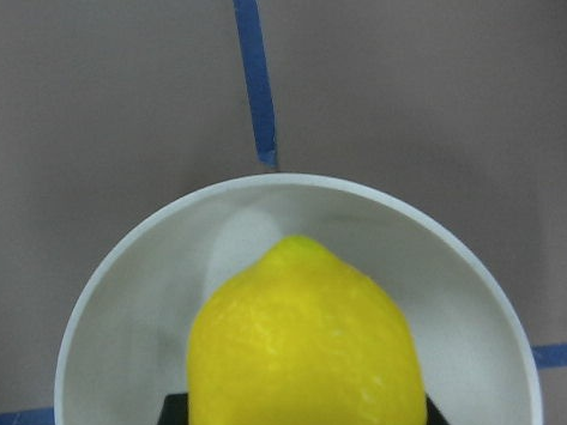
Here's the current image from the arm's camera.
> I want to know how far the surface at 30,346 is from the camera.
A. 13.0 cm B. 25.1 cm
B.
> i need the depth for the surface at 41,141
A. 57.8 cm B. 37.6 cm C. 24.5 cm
C.
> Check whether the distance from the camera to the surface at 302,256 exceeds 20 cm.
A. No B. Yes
A.
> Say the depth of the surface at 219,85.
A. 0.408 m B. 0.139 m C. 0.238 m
C.
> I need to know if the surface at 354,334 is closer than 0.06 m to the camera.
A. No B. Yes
A.
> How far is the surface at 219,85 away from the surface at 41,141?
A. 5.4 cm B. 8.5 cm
B.
